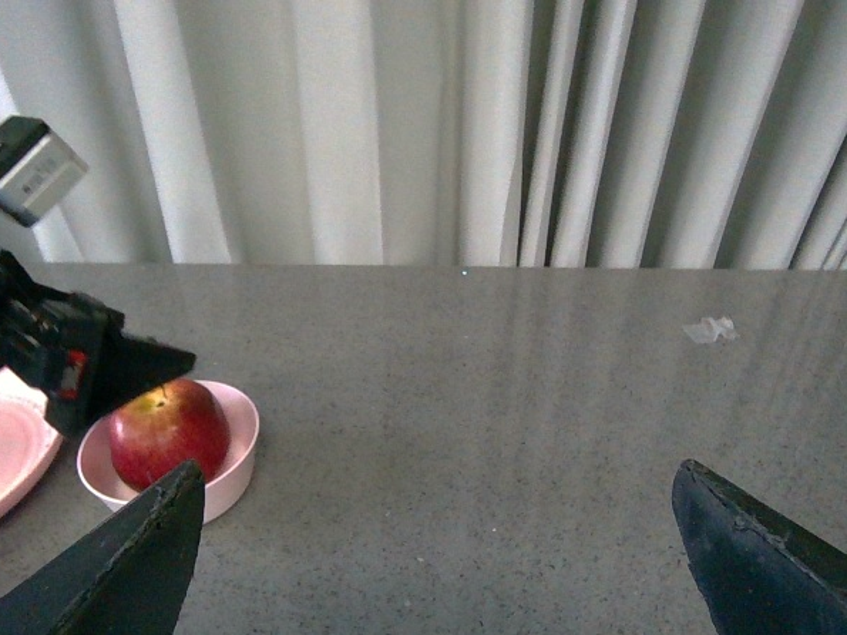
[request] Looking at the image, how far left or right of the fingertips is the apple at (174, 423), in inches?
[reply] 5.7 in to the left
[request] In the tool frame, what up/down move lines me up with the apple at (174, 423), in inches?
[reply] 5.8 in down
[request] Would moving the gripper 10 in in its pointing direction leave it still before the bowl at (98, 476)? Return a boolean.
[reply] false
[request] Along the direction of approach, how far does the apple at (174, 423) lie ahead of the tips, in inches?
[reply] 8.1 in
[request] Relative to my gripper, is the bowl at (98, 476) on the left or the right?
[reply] left
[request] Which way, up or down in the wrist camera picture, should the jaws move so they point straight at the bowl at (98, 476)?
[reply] down
